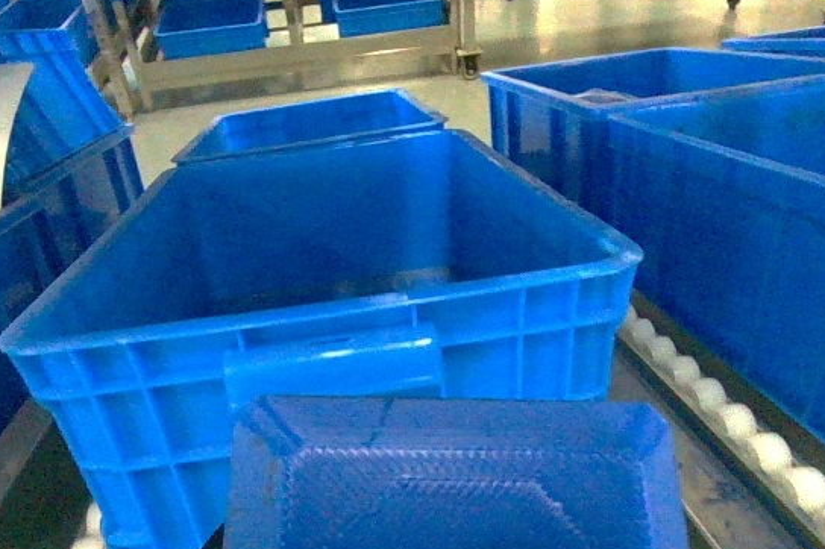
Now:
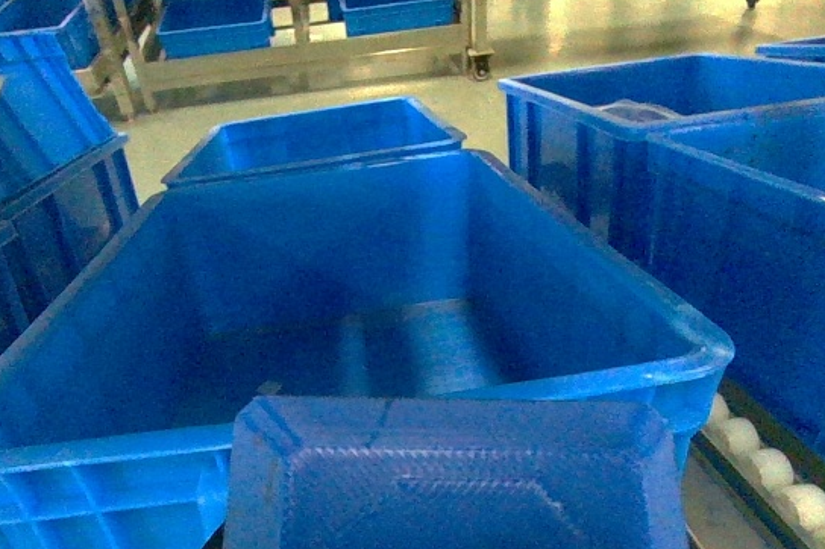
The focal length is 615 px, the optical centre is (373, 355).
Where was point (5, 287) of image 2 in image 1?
[32, 253]
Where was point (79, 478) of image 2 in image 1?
[130, 355]
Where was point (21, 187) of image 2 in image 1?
[43, 167]
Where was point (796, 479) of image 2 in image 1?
[728, 400]
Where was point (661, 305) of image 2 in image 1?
[594, 231]
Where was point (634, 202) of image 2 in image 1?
[599, 175]
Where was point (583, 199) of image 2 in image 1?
[557, 175]
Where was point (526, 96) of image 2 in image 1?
[506, 86]
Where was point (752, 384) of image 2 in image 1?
[697, 327]
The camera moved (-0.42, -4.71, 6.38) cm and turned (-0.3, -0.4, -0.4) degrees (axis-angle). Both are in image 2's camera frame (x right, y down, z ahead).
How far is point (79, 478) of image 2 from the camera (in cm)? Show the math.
Same point in image 1: (130, 355)
Lens distortion: small
Without the rotation = (130, 355) rotated by (0.3, 0.4, 0.4) degrees = (135, 350)
Parallax in y = 350 − 478 = -128 px
Pixels from centre = 350 − 355 = -5 px
Depth = (focal length × move down − pixels from centre × move ahead) / parallax = (615 × (-4.71) − (-5) × 6.38) / (-128) = (-2896.65 − (-31.9)) / (-128) = -2864.75 / (-128) = 22.4 cm
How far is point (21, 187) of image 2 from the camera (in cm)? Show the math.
Same point in image 1: (43, 167)
Lens distortion: small
Without the rotation = (43, 167) rotated by (0.3, 0.4, 0.4) degrees = (49, 162)
Parallax in x = 49 − 21 = 28 px
Pixels from centre = 49 − 373 = -324 px
Depth = (focal length × move right − pixels from centre × move ahead) / parallax = (615 × (-0.42) − (-324) × 6.38) / 28 = (-258.3 − (-2067.12)) / 28 = 1808.82 / 28 = 64.6 cm
